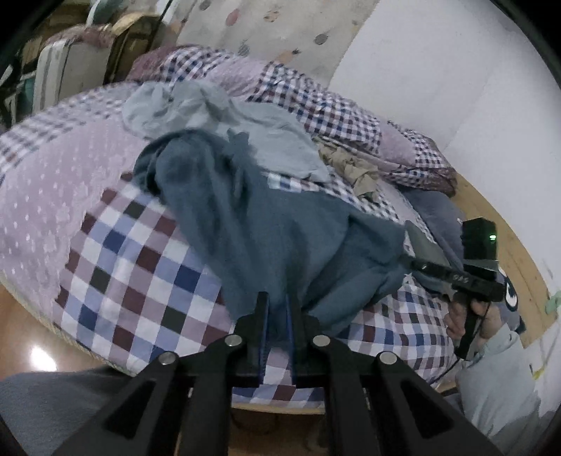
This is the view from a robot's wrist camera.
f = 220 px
Can you tell how much farther the camera is from the surface at (319,80) than from the surface at (346,308)?
35.2 inches.
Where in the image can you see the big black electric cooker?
No big black electric cooker in view.
Where in the image do you see a pale blue garment, and how far from the camera (in inches)?
(224,116), 22.1 inches
Estimate the distance that separates the surface at (192,209) and the checked bedspread at (133,267).
3.8 inches.
